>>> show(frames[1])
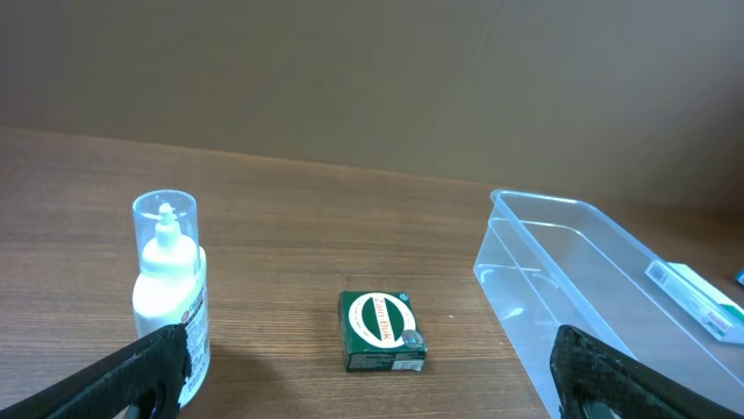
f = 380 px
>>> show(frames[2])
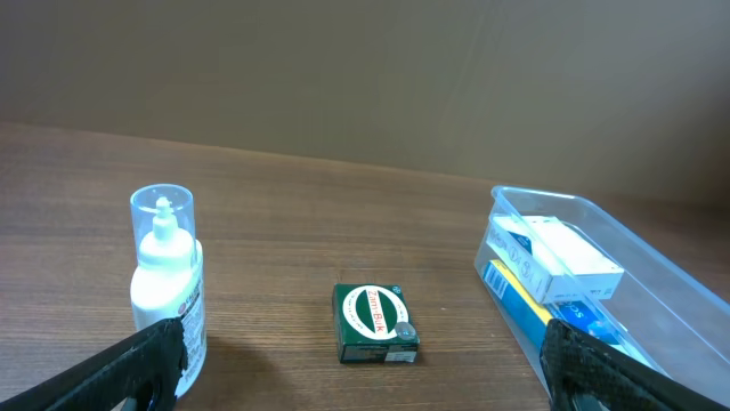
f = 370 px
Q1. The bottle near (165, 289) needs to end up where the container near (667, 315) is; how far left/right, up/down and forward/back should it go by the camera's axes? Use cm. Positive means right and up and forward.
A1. [+37.2, -5.3, +13.0]

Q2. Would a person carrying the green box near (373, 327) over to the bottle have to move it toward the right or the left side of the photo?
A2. left

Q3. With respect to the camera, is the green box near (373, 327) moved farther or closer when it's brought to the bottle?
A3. closer

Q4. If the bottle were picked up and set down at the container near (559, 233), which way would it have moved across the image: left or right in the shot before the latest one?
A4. right

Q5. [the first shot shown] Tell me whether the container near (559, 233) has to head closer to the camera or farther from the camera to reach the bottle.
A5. closer

